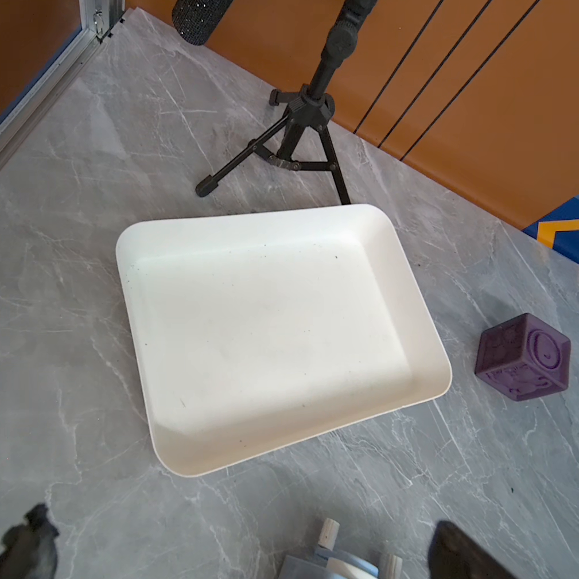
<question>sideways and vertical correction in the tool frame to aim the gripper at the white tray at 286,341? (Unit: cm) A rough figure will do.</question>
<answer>4 cm to the right, then 9 cm down</answer>
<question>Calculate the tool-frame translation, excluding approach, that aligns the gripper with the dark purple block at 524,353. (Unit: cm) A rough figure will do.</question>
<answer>27 cm to the right, then 10 cm down</answer>
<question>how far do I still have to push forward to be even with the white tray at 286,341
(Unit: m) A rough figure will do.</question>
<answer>About 0.25 m</answer>
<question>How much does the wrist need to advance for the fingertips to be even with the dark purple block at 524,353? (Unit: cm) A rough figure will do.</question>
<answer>About 26 cm</answer>
